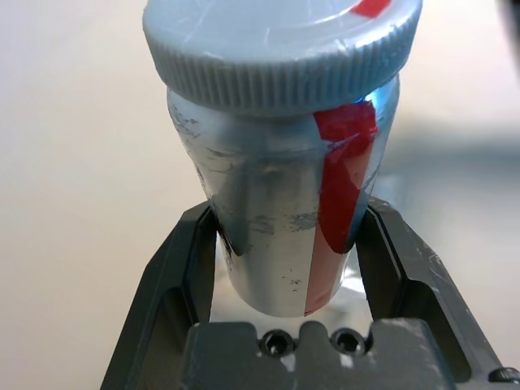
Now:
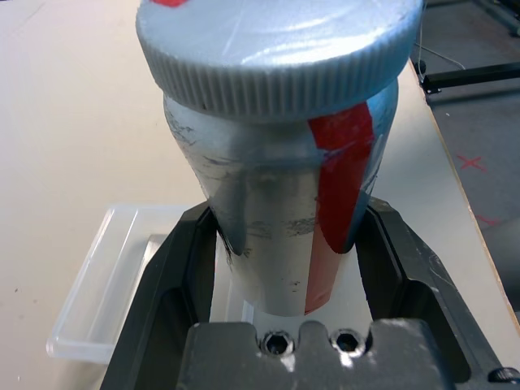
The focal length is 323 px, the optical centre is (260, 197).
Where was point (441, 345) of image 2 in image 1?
on the gripper
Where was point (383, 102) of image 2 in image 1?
on the gripper
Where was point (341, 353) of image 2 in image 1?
on the gripper
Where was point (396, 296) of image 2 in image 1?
on the gripper
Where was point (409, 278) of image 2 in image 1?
on the gripper
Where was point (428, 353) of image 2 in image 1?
on the gripper
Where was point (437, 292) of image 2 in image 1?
on the gripper
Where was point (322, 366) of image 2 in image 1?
on the gripper
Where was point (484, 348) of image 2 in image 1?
on the gripper
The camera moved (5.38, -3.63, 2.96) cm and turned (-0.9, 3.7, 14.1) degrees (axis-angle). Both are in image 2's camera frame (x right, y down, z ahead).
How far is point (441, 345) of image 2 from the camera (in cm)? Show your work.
Match in image 1: it moves with the camera, so can't triangulate
Depth by eye ≈ 7.4 cm
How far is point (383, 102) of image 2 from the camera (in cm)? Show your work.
Match in image 1: it moves with the camera, so can't triangulate
Depth by eye ≈ 7.1 cm
